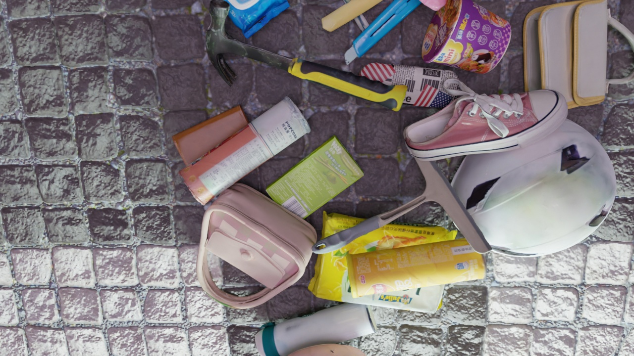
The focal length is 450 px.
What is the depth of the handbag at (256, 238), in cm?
81.0
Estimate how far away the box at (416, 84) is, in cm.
74.6
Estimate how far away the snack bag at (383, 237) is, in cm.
80.5
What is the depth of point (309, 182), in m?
0.785
